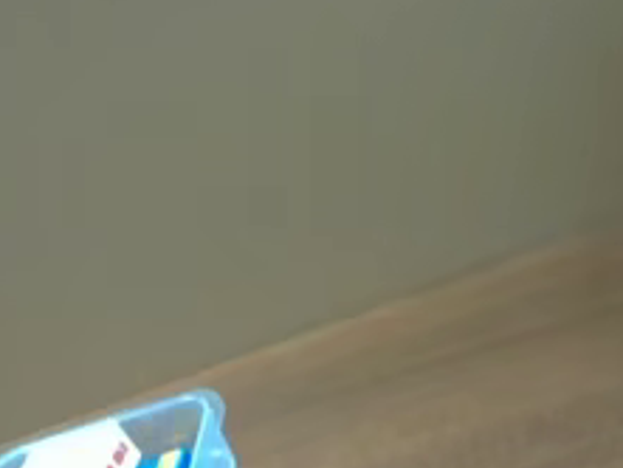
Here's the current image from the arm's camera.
Work out how far point (164, 114) is from the camera's viewpoint. -> 24 inches
Point (71, 277) closer than 10 inches to the lens? -> no
Would point (443, 125) be more than 50 inches from the camera in this shot? -> no
For this image, is point (181, 291) less than 13 inches away from the camera? -> no
From where this photo was taken, how far away is point (193, 407)? -> 17 inches
dist point (71, 277) to point (181, 291)? -> 3 inches
